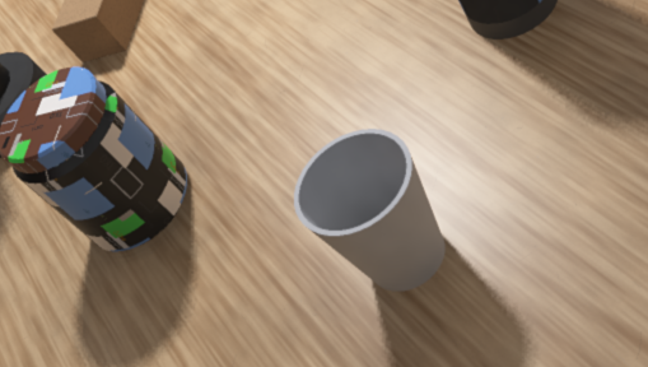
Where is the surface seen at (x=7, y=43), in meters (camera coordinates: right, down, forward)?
(-0.319, -0.140, 0.934)

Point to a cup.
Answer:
[359, 195]

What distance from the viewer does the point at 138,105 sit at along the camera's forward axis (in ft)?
2.52

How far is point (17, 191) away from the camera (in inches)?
30.49

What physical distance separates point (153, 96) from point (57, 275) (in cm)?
17.1

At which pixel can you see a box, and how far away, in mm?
(101, 8), 801 mm

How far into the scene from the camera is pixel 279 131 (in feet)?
2.19

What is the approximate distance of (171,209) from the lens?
0.65 metres

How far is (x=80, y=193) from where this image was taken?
0.61 meters

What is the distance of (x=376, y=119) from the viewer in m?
0.63

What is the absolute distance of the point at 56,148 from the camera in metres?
0.58

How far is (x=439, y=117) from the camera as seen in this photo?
1.980ft

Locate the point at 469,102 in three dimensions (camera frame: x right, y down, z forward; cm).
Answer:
(9.3, -5.2, 60.0)
